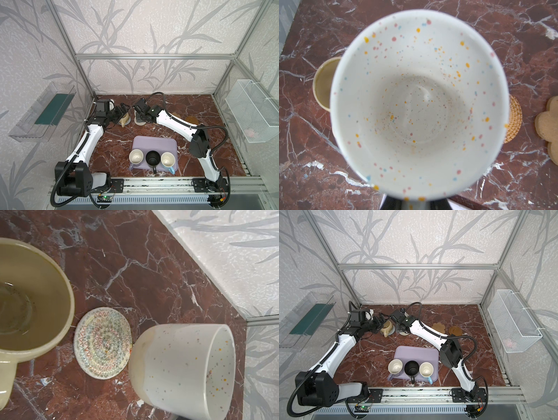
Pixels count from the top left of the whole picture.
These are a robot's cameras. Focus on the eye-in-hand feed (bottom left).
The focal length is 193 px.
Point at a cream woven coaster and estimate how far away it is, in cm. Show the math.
Location: (103, 342)
Endpoints: (93, 377), (111, 308)
Size in pixels = sqrt((111 - 93)^2 + (377 - 308)^2) = 71 px
Actual size ≈ 10.6 cm
Depth = focal length * actual size / size in pixels = 193 * 10.6 / 71 = 28.8 cm
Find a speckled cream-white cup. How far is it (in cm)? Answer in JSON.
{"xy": [183, 372], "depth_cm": 16.3}
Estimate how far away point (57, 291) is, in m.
0.193
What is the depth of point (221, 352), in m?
0.226
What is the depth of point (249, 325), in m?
0.920
